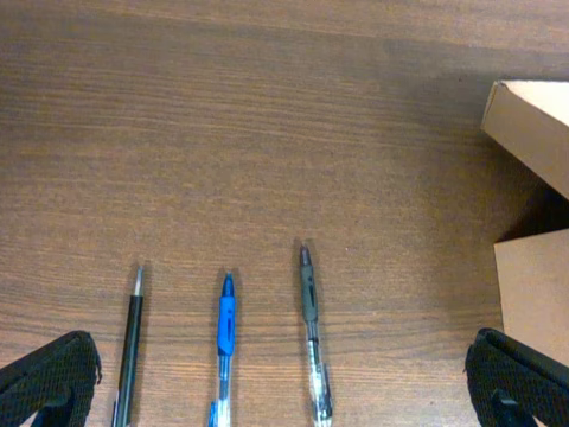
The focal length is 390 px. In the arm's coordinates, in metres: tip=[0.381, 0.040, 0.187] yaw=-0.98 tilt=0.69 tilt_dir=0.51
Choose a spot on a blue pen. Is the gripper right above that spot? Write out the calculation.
Blue pen: pixel (224, 368)
Going straight down, the gripper lands at: (268, 319)
Offset right in the image: about -0.029 m
Offset up in the image: about -0.033 m
Image right, in the arm's axes = (cos(yaw), sin(yaw)) = (cos(-0.98), sin(-0.98)) = (0.557, -0.830)
Image up, in the arm's axes = (-sin(yaw), cos(yaw)) = (0.830, 0.557)
Move = offset right * image right + offset up * image up = -0.029 * (0.557, -0.830) + (-0.033) * (0.830, 0.557) = (-0.044, 0.006) m
Goal = tip + move = (0.381, 0.040) + (-0.044, 0.006) = (0.337, 0.046) m
Distance to move = sqrt((-0.044)^2 + 0.006^2) = 0.044 m
Lined up (within 0.02 m)? 0.044 >= 0.02, so no
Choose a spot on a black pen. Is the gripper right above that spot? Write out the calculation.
Black pen: pixel (122, 407)
Going straight down, the gripper lands at: (268, 319)
Offset right in the image: about -0.099 m
Offset up in the image: about -0.059 m
Image right, in the arm's axes = (cos(yaw), sin(yaw)) = (cos(-0.98), sin(-0.98)) = (0.557, -0.830)
Image up, in the arm's axes = (-sin(yaw), cos(yaw)) = (0.830, 0.557)
Move = offset right * image right + offset up * image up = -0.099 * (0.557, -0.830) + (-0.059) * (0.830, 0.557) = (-0.104, 0.049) m
Goal = tip + move = (0.381, 0.040) + (-0.104, 0.049) = (0.277, 0.089) m
Distance to move = sqrt((-0.104)^2 + 0.049^2) = 0.115 m
Lined up (within 0.02 m)? 0.115 >= 0.02, so no
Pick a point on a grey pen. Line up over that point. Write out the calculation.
Grey pen: pixel (319, 374)
Going straight down, the gripper lands at: (268, 319)
Offset right in the image: about 0.038 m
Offset up in the image: about -0.037 m
Image right, in the arm's axes = (cos(yaw), sin(yaw)) = (cos(-0.98), sin(-0.98)) = (0.557, -0.830)
Image up, in the arm's axes = (-sin(yaw), cos(yaw)) = (0.830, 0.557)
Move = offset right * image right + offset up * image up = 0.038 * (0.557, -0.830) + (-0.037) * (0.830, 0.557) = (-0.010, -0.052) m
Goal = tip + move = (0.381, 0.040) + (-0.010, -0.052) = (0.371, -0.012) m
Distance to move = sqrt((-0.010)^2 + (-0.052)^2) = 0.053 m
Lined up already (within 0.02 m)? 0.053 >= 0.02, so no
